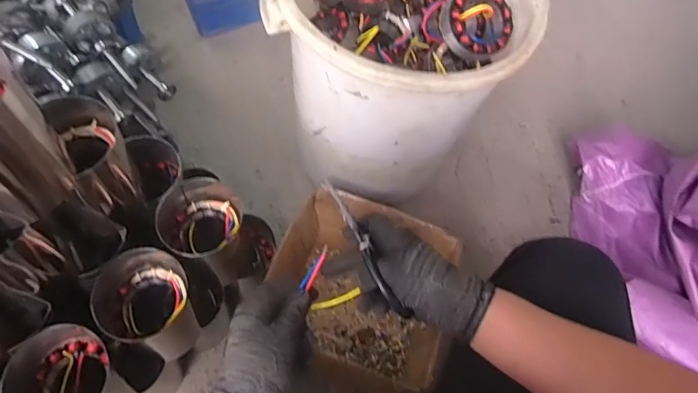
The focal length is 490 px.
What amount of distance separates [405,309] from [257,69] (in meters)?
0.890

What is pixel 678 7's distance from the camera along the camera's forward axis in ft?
5.332

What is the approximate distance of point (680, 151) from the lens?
1.249 meters

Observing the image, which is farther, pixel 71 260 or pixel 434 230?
pixel 434 230

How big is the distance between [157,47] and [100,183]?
27.19 inches

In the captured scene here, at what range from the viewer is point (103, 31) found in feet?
2.489

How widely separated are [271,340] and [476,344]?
196 millimetres

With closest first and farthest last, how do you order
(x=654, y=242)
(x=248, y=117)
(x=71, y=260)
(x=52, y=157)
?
(x=52, y=157) < (x=71, y=260) < (x=654, y=242) < (x=248, y=117)

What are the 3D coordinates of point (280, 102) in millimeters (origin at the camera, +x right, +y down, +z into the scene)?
(-172, -234, 1198)

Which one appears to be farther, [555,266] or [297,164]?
[297,164]

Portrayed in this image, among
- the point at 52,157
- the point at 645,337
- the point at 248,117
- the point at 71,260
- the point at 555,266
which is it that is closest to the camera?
the point at 52,157

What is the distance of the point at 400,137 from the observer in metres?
0.818

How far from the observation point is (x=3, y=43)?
634mm

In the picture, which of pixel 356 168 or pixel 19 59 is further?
pixel 356 168

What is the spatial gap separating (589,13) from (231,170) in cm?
117.4

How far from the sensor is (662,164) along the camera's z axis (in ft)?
3.777

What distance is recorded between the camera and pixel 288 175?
1.116 metres

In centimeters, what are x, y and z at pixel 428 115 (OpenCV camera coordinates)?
(11.8, -12.4, 74.4)

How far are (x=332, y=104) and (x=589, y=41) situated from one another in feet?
3.374

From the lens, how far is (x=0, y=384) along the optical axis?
577 millimetres

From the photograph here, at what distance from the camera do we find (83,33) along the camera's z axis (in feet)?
2.453

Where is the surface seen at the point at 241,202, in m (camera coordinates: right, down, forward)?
(-0.236, 0.012, 1.066)

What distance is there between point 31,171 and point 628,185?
108.2 centimetres
